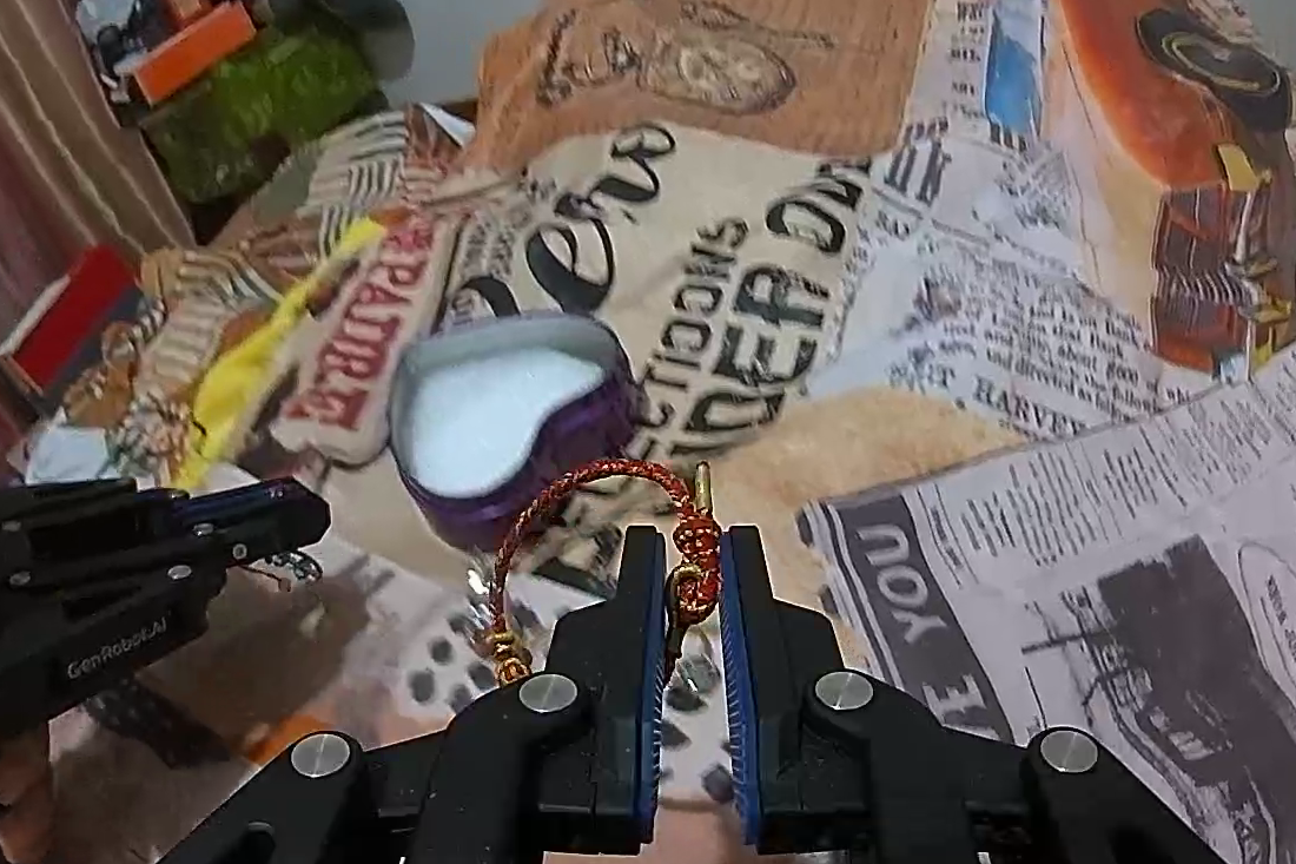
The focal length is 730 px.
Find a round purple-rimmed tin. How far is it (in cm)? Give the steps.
Location: (586, 429)
Opposite edges: (405, 484), (605, 326)
Size in the image = sqrt((605 - 405)**2 + (484 - 326)**2) = 255 px
Actual size ~ 10.1 cm
Depth = focal length * actual size / size in the image = 730 * 10.1 / 255 = 28.9 cm
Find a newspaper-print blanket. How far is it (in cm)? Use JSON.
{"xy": [1018, 238], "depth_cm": 36.3}
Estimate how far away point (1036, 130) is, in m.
0.50
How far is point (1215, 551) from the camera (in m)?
0.20
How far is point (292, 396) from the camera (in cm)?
32.7
